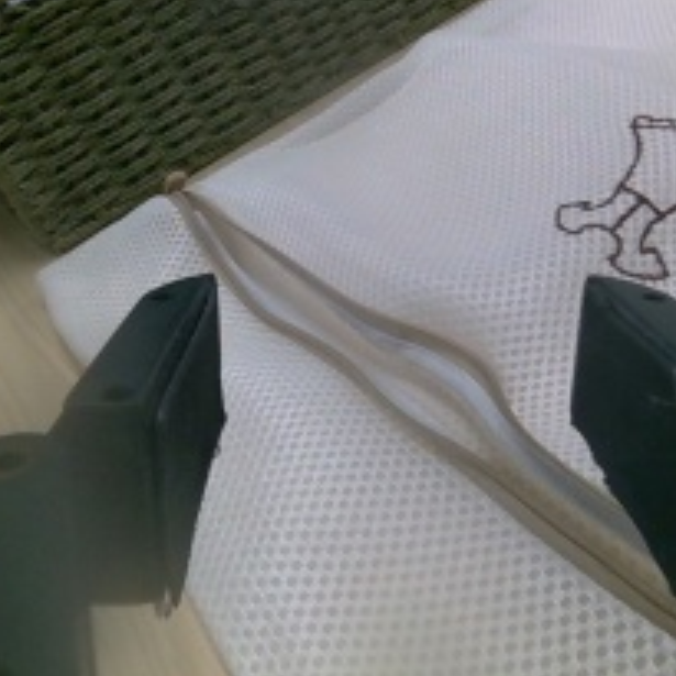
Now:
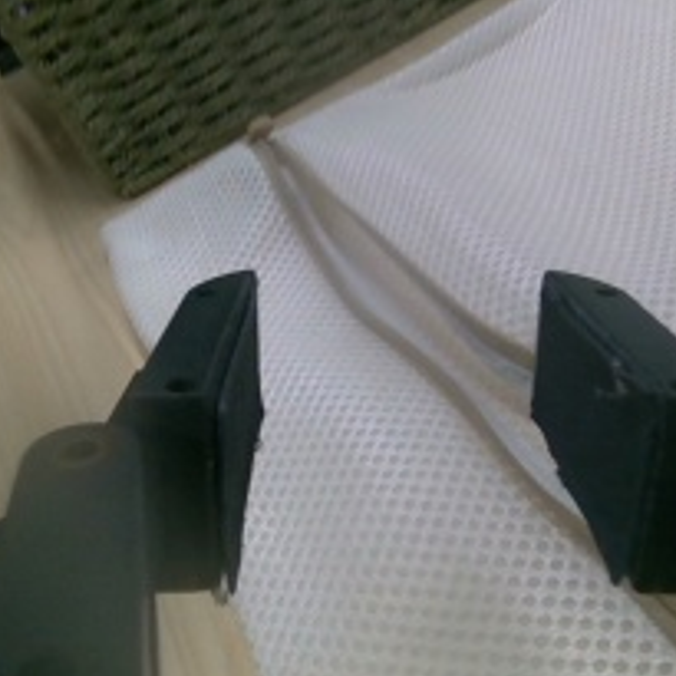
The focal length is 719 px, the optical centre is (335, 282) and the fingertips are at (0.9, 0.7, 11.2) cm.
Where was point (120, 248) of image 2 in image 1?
[54, 289]
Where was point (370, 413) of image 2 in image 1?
[294, 409]
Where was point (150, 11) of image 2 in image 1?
[74, 89]
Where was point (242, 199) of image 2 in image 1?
[161, 239]
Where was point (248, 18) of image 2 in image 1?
[161, 93]
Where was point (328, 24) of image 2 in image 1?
[230, 97]
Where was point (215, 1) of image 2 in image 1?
[132, 79]
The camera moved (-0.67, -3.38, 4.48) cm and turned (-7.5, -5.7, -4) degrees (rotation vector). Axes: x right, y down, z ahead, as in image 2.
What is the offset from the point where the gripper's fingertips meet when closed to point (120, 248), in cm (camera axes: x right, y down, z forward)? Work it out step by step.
In image 1: (54, 289)
Lens distortion: small
Without the rotation = (54, 289) rotated by (7.5, 5.7, 4) degrees = (135, 179)
Disparity in y = 179 − 248 = -69 px
Pixels from centre = 179 − 282 = -103 px
Depth = (focal length × move down − pixels from centre × move ahead) ÷ disparity = (719 × (-3.38) − (-103) × 4.48) ÷ (-69) = (-2430.22 − (-461.44)) ÷ (-69) = -1968.78 ÷ (-69) = 28.5 cm
Right of the camera = (x − centre x) × depth ÷ focal length = (120 − 335) × 28.5 ÷ 719 = -8.5 cm
Down from the camera = (y − centre y) × depth ÷ focal length = (248 − 282) × 28.5 ÷ 719 = -1.3 cm
Offset = (right, down, depth) − fingertips = (-8.5, -1.3, 28.5) − (0.9, 0.7, 11.2) = (-9.4, -2.0, 17.3) cm
Would closing now pinch that exact spot? no
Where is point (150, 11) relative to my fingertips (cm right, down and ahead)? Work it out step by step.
In image 1: (74, 89)
Lens distortion: small
Without the rotation = (74, 89) rotated by (7.5, 5.7, 4) degrees = (160, -24)
Disparity in y = -24 − 11 = -35 px
Pixels from centre = -24 − 282 = -306 px
Depth = (focal length × move down − pixels from centre × move ahead) ÷ disparity = (719 × (-3.38) − (-306) × 4.48) ÷ (-35) = (-2430.22 − (-1370.88)) ÷ (-35) = -1059.34 ÷ (-35) = 30.3 cm
Right of the camera = (x − centre x) × depth ÷ focal length = (150 − 335) × 30.3 ÷ 719 = -7.8 cm
Down from the camera = (y − centre y) × depth ÷ focal length = (11 − 282) × 30.3 ÷ 719 = -11.4 cm
Offset = (right, down, depth) − fingertips = (-7.8, -11.4, 30.3) − (0.9, 0.7, 11.2) = (-8.7, -12.1, 19.1) cm
Would closing now pinch that exact spot? no
